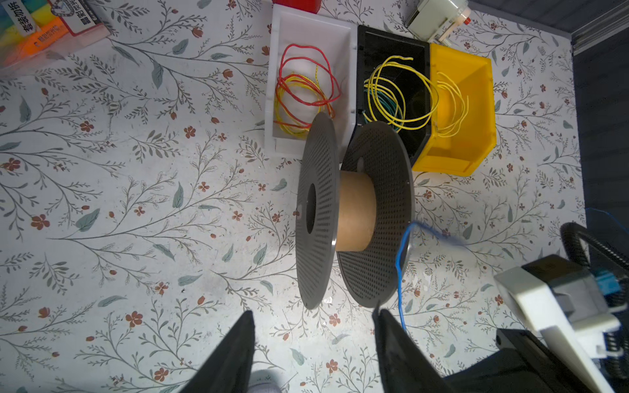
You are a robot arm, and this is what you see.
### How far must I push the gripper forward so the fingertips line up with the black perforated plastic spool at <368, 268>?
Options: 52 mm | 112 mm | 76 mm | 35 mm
112 mm

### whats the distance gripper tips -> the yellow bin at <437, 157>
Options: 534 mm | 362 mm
362 mm

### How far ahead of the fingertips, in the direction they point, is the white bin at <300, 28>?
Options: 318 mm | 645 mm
318 mm

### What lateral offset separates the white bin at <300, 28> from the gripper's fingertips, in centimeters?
1.6 cm left.

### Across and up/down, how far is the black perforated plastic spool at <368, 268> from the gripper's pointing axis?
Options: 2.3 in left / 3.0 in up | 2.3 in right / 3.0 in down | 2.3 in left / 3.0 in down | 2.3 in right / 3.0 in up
2.3 in right / 3.0 in down

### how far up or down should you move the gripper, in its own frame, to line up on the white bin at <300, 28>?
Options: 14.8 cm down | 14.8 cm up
14.8 cm up

